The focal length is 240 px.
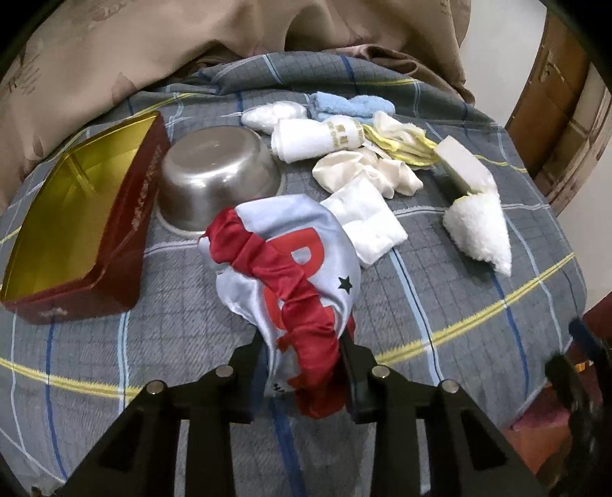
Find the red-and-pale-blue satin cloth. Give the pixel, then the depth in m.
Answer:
(291, 268), 0.105 m

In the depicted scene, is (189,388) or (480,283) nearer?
(189,388)

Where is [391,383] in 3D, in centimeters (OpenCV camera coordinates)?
(3.1, 4.1, 6.9)

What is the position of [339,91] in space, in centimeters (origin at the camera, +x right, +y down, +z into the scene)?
(6.1, -27.8, 29.9)

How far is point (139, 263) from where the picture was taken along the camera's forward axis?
14.8 centimetres

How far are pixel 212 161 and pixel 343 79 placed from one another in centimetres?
26.6

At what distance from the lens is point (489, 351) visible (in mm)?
130

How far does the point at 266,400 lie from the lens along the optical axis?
0.377 feet

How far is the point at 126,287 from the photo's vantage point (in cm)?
12.8

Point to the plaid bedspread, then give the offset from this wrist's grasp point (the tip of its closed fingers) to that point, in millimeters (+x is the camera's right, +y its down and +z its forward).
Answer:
[440, 306], offset (102, -4, 18)

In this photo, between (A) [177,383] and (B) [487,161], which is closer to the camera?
(A) [177,383]

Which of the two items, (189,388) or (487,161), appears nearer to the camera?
(189,388)

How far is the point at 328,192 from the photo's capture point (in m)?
0.199

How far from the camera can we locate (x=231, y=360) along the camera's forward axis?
85mm

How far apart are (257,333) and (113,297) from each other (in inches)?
4.19

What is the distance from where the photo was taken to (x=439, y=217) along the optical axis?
19.5 centimetres

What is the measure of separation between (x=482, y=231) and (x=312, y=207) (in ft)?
0.453

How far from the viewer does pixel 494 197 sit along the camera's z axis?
147 millimetres

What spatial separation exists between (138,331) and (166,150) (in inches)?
8.34
